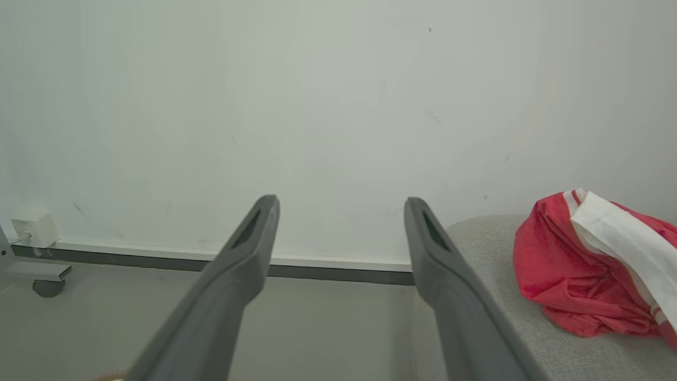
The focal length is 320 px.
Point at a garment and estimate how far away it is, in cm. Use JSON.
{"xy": [621, 268], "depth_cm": 25.3}
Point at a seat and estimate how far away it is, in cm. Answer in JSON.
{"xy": [582, 370], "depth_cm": 24.1}
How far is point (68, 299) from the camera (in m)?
0.782
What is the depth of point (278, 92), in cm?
65.6
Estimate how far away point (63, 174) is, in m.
0.802
